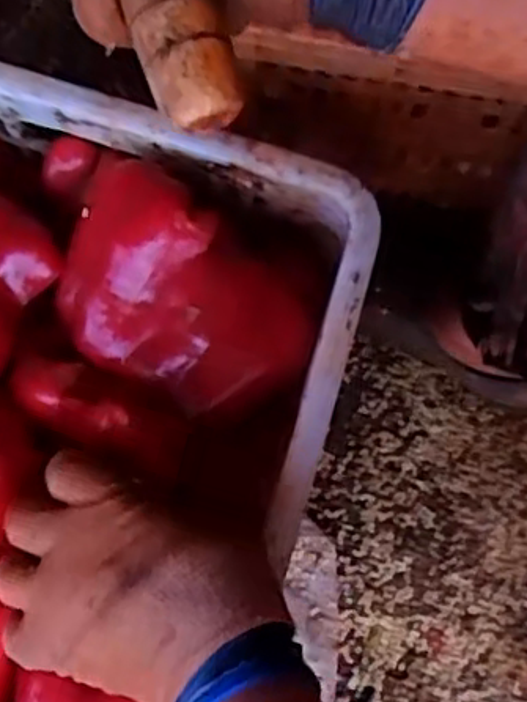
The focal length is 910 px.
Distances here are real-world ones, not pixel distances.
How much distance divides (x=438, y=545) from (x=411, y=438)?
88 millimetres

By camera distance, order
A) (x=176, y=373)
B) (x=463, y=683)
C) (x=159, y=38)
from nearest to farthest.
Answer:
(x=159, y=38) → (x=176, y=373) → (x=463, y=683)

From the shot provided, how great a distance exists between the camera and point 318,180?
488mm

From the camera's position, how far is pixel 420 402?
2.461 feet

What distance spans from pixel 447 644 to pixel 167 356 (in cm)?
38.4

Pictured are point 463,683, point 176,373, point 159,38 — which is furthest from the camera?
point 463,683

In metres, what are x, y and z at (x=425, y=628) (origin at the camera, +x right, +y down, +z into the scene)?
(0.128, 0.221, 0.721)

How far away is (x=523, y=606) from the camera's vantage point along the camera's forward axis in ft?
2.374

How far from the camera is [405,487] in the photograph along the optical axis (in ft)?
2.427

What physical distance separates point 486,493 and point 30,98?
1.546 feet

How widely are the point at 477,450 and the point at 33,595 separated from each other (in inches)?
17.64

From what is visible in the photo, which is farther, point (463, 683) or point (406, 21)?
point (463, 683)

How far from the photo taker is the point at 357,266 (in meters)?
0.481

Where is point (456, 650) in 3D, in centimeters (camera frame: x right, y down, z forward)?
(15.2, 23.7, 71.6)

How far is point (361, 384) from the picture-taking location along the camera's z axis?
747mm

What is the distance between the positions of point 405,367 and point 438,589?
180mm

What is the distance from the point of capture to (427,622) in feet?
2.368

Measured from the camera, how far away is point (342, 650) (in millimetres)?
713

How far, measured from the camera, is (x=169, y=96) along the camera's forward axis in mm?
250

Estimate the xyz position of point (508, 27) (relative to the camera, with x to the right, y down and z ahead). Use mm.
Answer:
(67, -89, 252)
